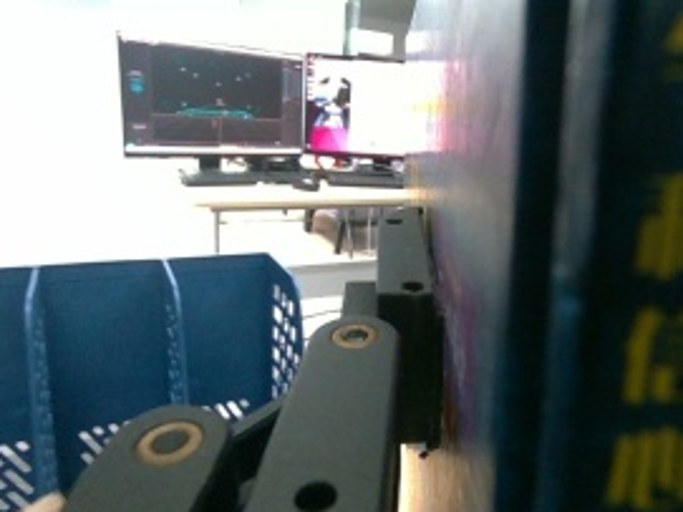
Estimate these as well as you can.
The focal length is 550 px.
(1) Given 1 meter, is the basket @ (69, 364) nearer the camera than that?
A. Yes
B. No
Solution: A
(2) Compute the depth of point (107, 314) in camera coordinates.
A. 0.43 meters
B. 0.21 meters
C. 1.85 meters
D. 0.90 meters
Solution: A
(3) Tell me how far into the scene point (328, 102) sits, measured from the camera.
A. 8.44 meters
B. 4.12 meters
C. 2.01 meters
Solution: C
